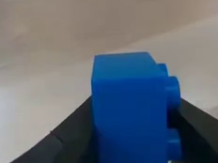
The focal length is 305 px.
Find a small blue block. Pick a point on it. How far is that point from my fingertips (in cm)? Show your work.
Where the fingertips would meet: at (136, 107), depth ~ 11.0 cm
Small blue block: at (128, 116), depth ~ 8.2 cm
Forward = object depth - fingertip depth = 8.2 - 11.0 = -2.8 cm
Right of the fingertips ~ -0.5 cm
Down from the fingertips ~ -0.2 cm
Distance = sqrt(forward**2 + right**2 + down**2) = sqrt((-2.8)**2 + (-0.5)**2 + (-0.2)**2) = 2.9 cm
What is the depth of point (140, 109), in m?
0.082
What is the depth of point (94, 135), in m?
0.078
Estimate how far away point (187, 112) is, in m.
0.090
